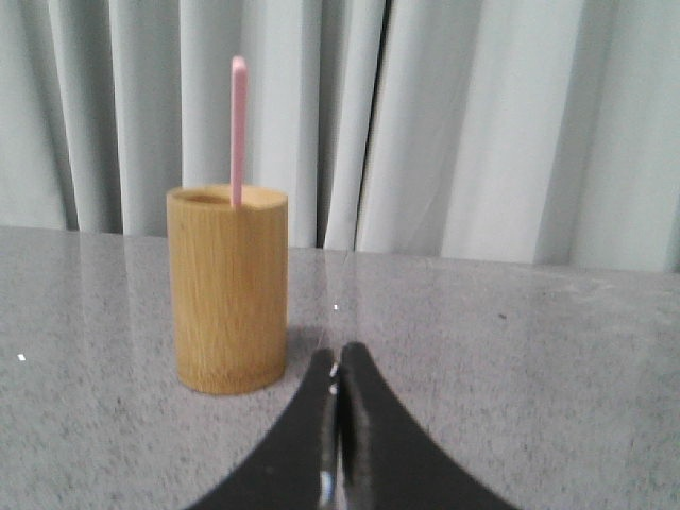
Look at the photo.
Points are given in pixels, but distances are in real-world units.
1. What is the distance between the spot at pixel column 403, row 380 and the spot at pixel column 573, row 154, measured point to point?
~43.7 cm
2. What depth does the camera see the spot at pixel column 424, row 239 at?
~73.0 cm
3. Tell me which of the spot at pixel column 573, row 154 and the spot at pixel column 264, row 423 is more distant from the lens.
the spot at pixel column 573, row 154
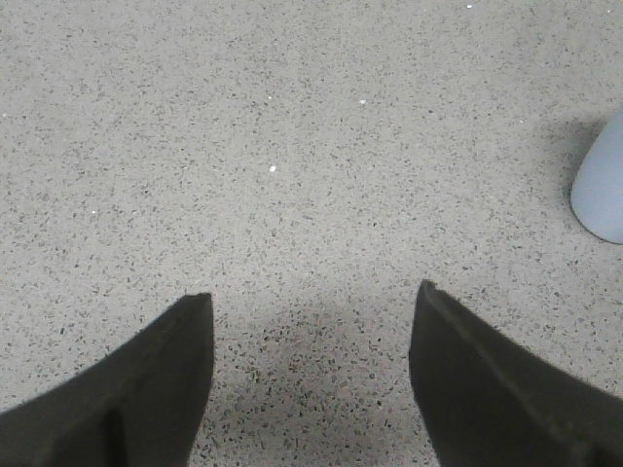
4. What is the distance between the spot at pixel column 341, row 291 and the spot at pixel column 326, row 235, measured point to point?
~3.6 cm
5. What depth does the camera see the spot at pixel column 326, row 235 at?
~29.3 cm
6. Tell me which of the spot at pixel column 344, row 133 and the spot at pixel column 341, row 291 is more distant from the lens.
the spot at pixel column 344, row 133
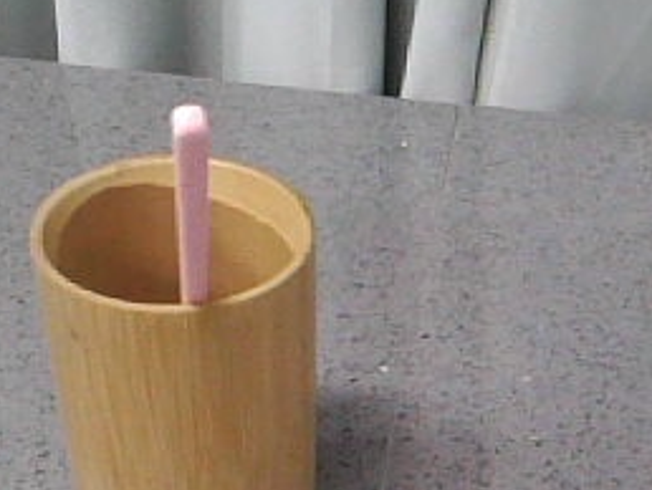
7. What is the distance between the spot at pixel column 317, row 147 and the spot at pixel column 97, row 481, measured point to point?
~30.9 cm
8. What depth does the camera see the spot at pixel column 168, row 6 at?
~72.7 cm
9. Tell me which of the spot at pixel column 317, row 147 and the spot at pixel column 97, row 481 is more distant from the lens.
the spot at pixel column 317, row 147
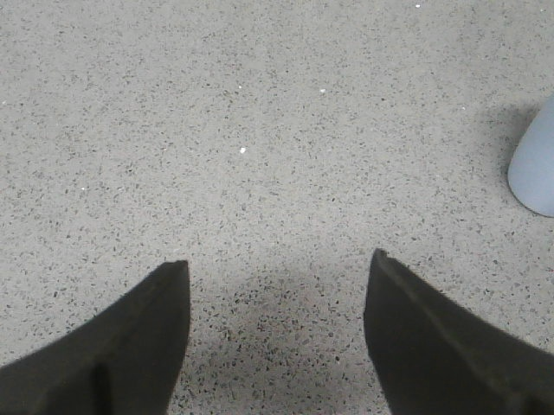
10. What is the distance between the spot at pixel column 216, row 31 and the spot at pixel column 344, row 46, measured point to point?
~11.1 cm
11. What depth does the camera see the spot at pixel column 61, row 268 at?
~27.0 cm
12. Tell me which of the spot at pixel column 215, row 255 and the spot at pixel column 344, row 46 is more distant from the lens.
the spot at pixel column 344, row 46
